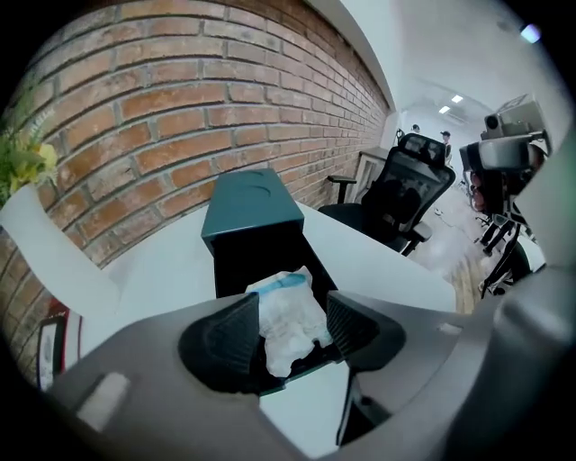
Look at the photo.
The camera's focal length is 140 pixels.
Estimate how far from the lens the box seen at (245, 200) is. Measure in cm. Looking through the camera, the box seen at (245, 200) is about 23.5 centimeters away.
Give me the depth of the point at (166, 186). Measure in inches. The point at (166, 186) sits 9.6 inches from the camera.
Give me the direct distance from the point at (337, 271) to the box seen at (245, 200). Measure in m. In the real scene, the point at (337, 271) and the box seen at (245, 200) are separated by 0.202 meters, point to point.
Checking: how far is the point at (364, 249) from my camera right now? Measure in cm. The z-distance from the camera to the point at (364, 249) is 25.0 centimeters.
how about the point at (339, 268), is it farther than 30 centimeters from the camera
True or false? false
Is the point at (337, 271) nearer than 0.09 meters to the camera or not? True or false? false
